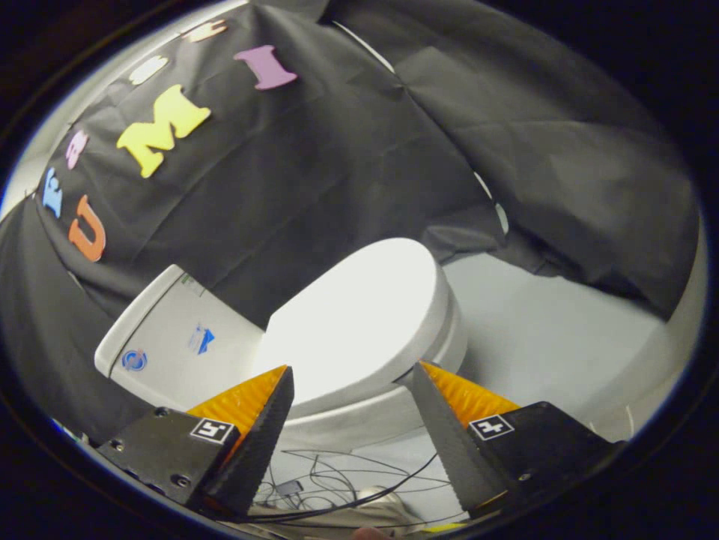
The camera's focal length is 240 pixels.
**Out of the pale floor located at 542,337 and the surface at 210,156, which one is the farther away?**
the surface at 210,156

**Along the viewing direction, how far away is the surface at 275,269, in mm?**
1078 mm

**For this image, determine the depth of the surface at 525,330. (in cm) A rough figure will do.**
61 cm

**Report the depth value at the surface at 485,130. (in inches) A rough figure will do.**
19 in

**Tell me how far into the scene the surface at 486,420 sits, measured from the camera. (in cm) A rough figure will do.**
7 cm

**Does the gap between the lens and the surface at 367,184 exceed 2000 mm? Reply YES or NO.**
NO

